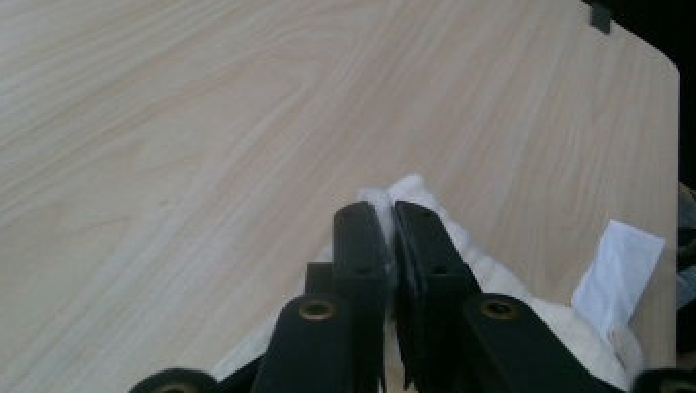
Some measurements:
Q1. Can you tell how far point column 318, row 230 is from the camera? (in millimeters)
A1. 189

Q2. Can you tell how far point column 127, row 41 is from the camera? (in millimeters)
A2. 213

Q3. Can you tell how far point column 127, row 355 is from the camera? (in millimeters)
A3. 139

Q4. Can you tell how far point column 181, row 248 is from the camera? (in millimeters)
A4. 165

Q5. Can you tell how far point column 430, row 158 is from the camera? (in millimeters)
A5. 237

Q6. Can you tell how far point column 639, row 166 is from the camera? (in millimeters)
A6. 300

